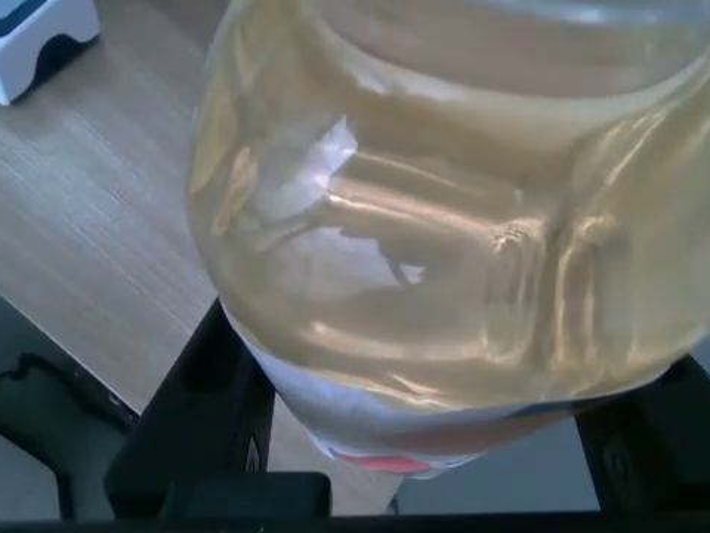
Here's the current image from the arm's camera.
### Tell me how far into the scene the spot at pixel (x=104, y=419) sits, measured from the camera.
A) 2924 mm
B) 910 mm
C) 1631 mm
B

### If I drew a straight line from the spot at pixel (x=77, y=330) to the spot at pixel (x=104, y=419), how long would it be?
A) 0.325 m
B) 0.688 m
B

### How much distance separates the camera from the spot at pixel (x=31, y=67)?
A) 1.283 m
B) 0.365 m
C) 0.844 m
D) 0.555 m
B

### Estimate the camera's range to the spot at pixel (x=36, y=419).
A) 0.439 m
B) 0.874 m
B

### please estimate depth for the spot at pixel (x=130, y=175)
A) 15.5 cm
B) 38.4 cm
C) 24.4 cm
B

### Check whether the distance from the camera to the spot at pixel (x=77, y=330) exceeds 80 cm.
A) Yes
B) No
B

